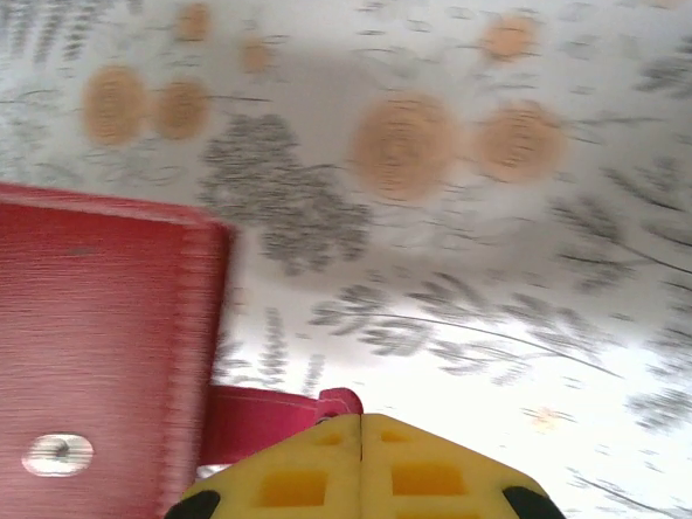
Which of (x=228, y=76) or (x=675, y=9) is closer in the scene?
(x=675, y=9)

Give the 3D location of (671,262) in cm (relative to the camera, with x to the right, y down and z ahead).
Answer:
(10.5, 0.1, 14.4)

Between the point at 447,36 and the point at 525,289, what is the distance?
98mm

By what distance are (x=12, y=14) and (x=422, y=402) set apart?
0.290 metres

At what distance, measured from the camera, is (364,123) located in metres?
0.180

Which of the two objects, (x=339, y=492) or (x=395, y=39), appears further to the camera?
(x=395, y=39)

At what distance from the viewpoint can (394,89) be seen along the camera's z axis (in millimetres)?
176

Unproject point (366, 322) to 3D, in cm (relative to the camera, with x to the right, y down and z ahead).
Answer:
(0.8, 2.4, 17.9)

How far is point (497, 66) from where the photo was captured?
164 mm

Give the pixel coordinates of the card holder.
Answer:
[82,368]

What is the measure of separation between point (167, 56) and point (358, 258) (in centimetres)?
13.3

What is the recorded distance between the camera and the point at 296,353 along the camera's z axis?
0.189 metres

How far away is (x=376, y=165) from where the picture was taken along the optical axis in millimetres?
178

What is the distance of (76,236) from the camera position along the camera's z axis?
8.9cm

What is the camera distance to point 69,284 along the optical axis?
0.296 feet

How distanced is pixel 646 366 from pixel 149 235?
154 millimetres

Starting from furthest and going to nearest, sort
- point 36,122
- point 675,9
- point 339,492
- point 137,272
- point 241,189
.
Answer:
point 36,122 → point 241,189 → point 675,9 → point 137,272 → point 339,492

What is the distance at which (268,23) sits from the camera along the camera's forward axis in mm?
196
